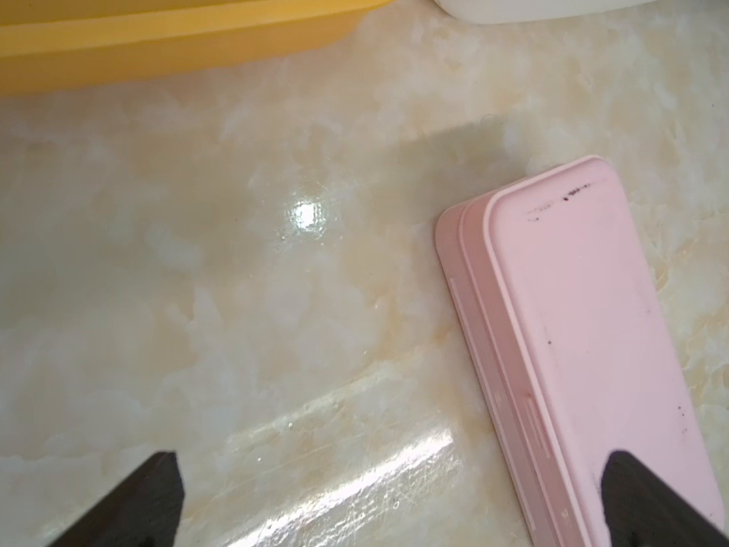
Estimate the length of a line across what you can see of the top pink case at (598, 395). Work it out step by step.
Actual size ≈ 9.8 cm
Opposite edges: (496, 428), (680, 369)
Size in the image = √((680 − 496)² + (428 − 369)²) = 193 px
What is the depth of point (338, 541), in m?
0.212
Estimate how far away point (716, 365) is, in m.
0.324
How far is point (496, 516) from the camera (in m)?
0.244
